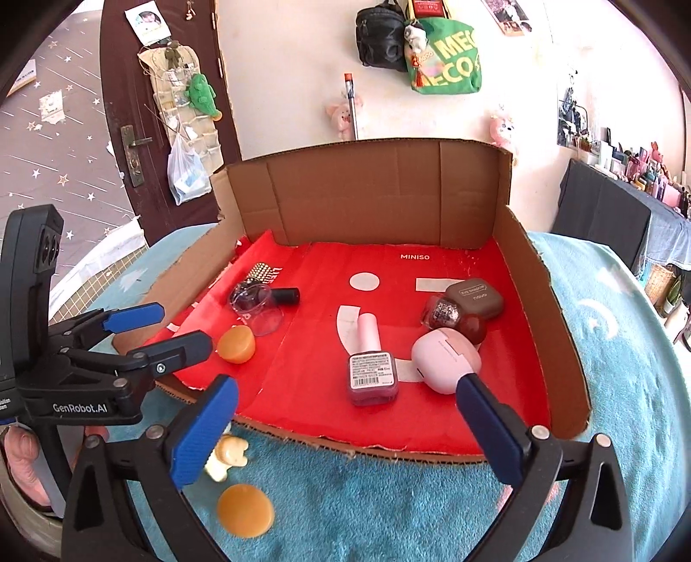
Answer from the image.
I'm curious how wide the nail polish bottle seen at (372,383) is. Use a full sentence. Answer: To fit around the nail polish bottle seen at (372,383), the fingers should spread 0.031 m.
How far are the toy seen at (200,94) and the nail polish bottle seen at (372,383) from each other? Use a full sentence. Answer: Taking depth into account, the toy seen at (200,94) and the nail polish bottle seen at (372,383) are 1.291 m apart.
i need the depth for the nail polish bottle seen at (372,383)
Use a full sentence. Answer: The distance between the lens and the nail polish bottle seen at (372,383) is 0.167 m.
